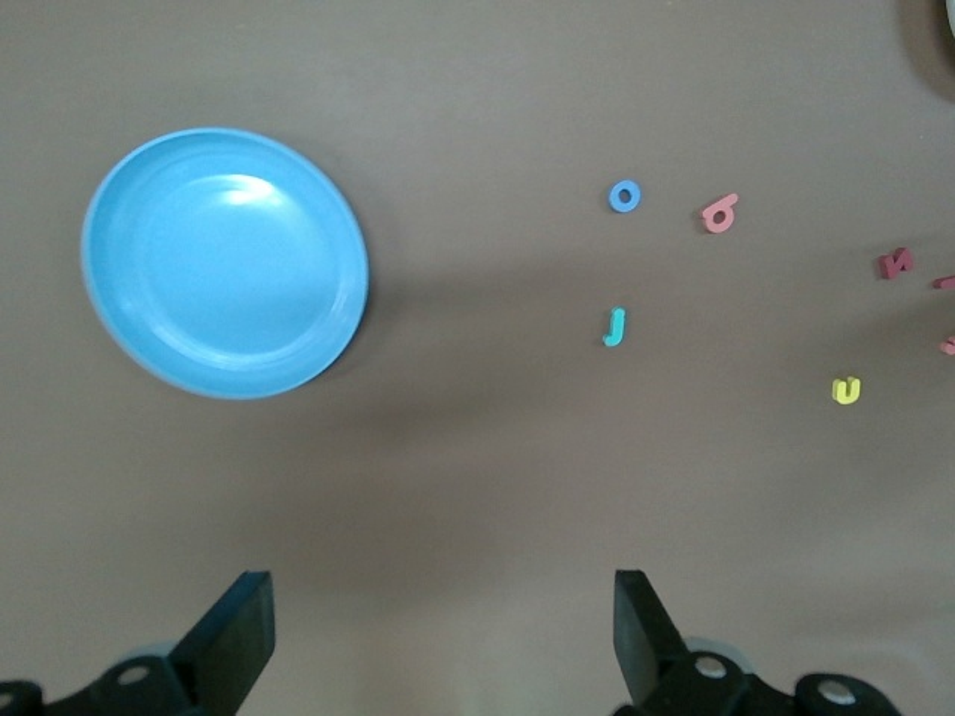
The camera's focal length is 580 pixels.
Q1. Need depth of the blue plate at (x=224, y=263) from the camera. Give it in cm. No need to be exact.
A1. 44

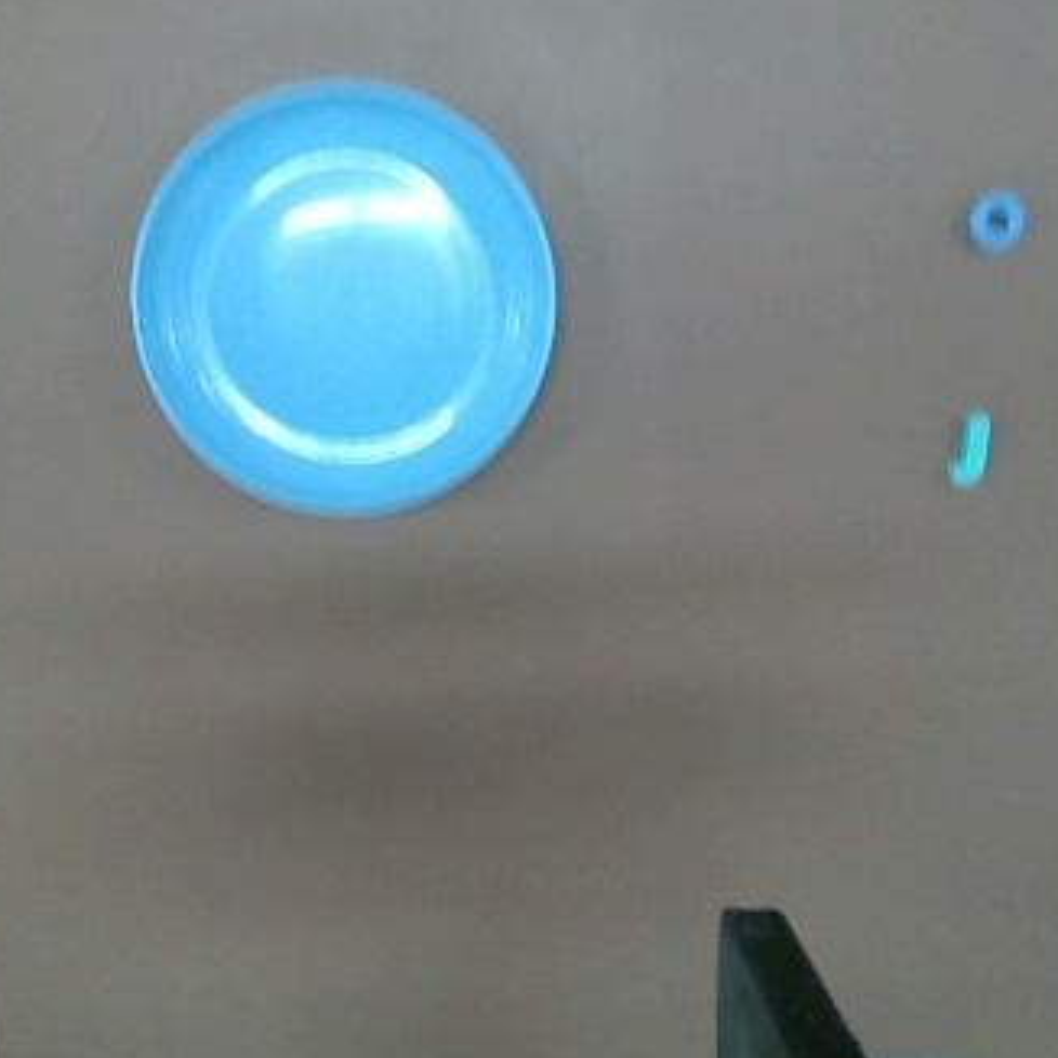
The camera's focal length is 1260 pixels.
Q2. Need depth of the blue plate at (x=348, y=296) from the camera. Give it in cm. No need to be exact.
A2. 60

